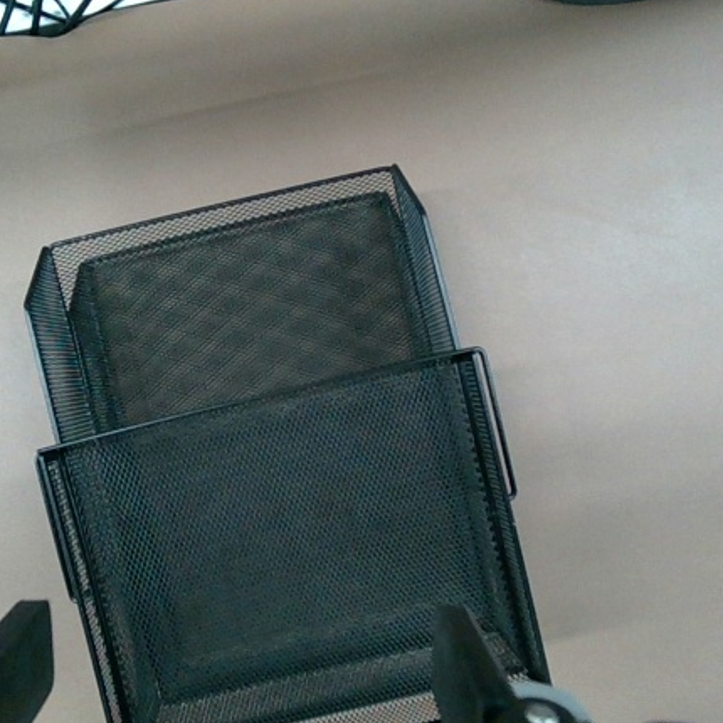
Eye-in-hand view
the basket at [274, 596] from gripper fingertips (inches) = 13
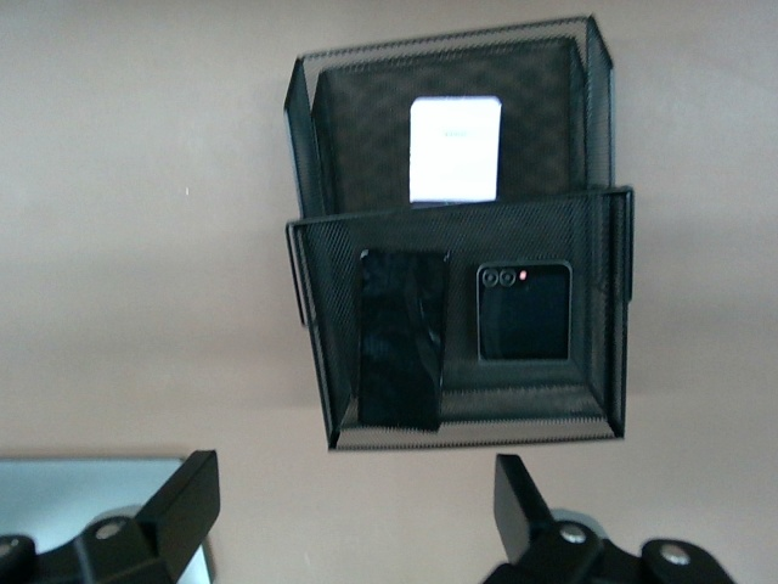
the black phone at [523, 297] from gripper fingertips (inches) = 9
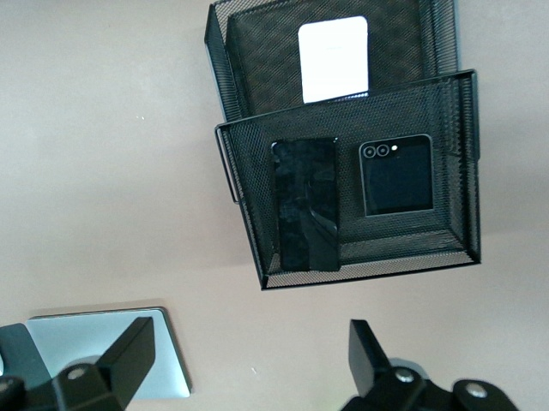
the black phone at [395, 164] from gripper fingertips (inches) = 10
